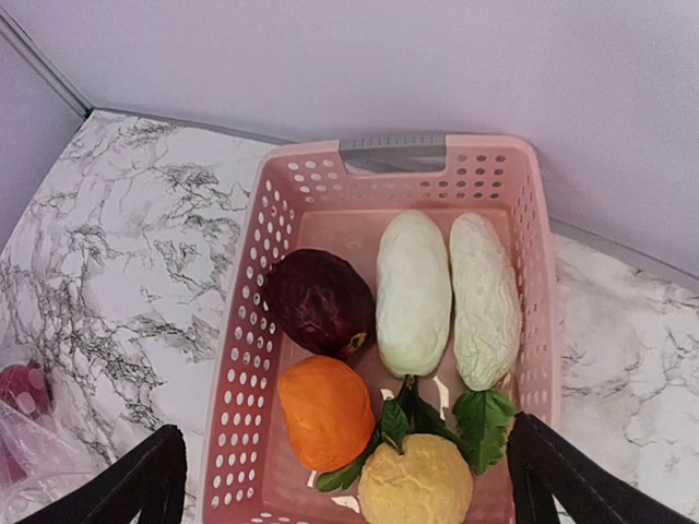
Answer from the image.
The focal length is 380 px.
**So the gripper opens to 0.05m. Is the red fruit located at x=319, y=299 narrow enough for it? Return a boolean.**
False

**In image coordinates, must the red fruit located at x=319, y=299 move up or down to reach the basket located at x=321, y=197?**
Up.

